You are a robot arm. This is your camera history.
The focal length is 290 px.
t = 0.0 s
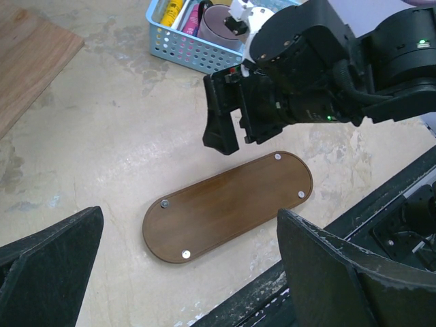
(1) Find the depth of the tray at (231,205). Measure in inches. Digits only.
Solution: 18.3
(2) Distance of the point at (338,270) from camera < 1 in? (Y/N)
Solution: N.
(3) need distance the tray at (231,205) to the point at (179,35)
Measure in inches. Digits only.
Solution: 12.0
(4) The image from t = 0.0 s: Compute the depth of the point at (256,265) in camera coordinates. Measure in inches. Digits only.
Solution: 18.3
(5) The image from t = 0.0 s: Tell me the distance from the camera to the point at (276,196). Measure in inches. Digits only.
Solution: 19.5
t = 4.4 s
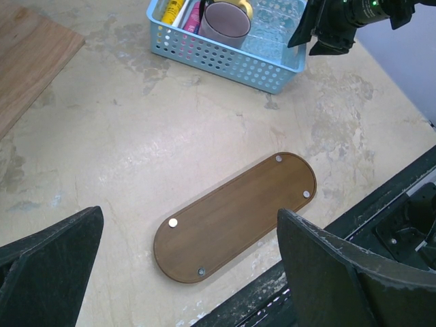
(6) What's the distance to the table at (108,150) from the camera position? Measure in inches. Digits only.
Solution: 18.3
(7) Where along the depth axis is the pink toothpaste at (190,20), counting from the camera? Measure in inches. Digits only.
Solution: 23.5
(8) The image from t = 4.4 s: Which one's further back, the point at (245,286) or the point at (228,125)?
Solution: point at (228,125)
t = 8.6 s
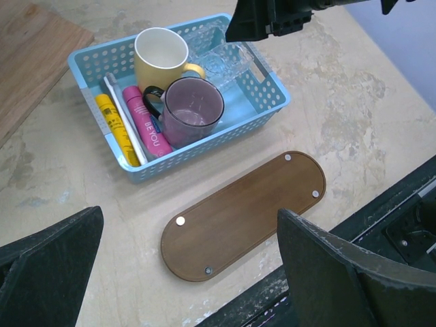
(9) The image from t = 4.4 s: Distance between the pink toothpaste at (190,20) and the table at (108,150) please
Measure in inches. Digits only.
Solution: 12.7
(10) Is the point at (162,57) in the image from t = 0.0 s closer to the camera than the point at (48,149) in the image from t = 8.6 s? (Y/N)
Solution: N.
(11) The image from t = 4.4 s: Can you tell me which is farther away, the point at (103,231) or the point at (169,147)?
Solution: point at (169,147)
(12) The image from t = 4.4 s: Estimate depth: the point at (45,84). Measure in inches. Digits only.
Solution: 18.5
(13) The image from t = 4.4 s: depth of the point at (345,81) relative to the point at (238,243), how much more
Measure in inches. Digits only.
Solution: 9.7
